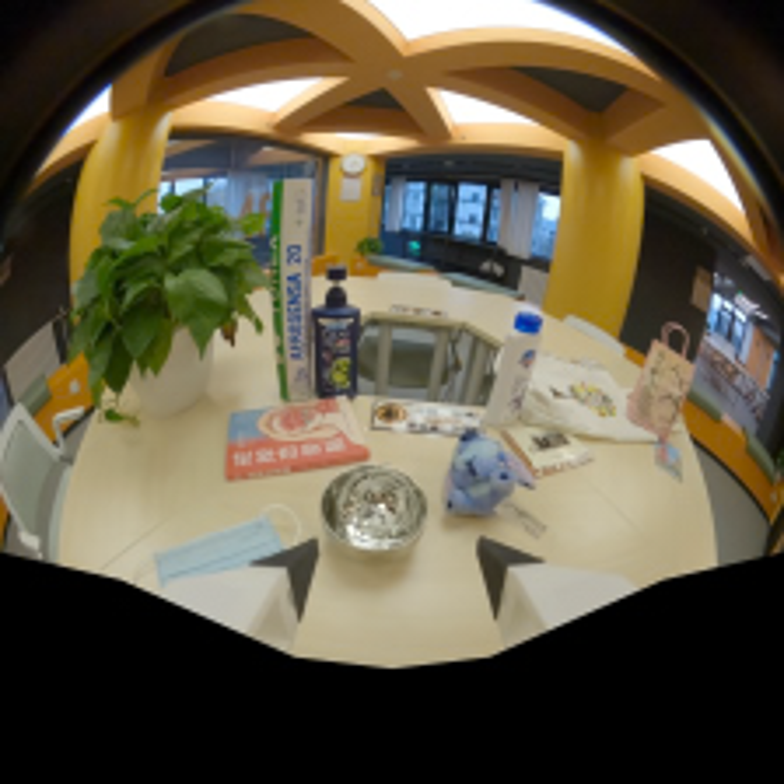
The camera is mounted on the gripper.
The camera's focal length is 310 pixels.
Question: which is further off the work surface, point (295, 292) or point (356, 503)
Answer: point (295, 292)

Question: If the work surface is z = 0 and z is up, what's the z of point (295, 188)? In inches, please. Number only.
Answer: 14.5

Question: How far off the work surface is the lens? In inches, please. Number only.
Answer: 12.6

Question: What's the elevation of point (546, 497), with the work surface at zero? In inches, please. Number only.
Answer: 0.0

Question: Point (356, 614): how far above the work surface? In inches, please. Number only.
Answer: 0.0

